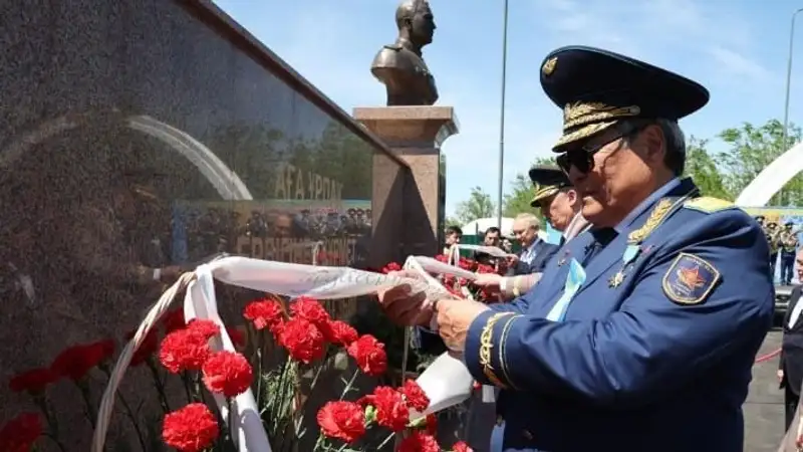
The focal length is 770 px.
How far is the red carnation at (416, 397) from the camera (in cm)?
192.0
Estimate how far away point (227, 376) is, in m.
1.481
